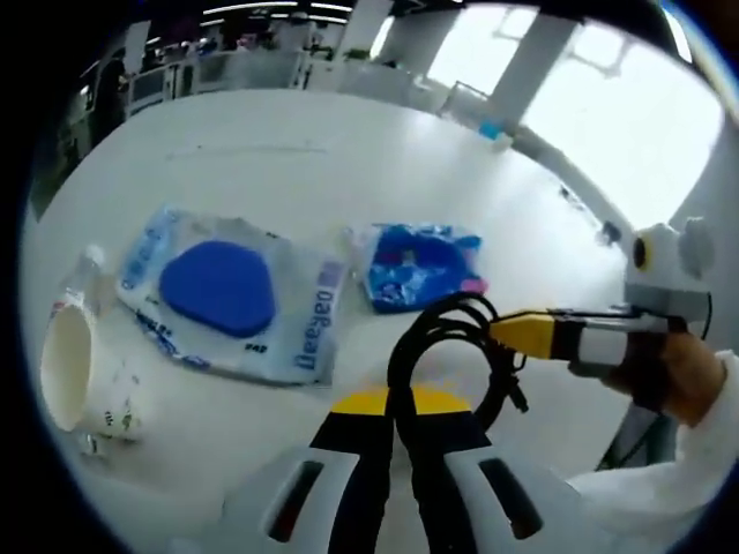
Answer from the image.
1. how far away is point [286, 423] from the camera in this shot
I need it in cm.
roughly 12.8cm
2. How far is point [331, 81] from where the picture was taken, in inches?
roughly 80.9in
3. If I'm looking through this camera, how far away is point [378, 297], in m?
roughly 0.197m
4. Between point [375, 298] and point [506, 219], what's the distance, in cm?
roughly 33.9cm
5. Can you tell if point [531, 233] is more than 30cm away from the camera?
yes
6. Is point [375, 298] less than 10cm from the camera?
no
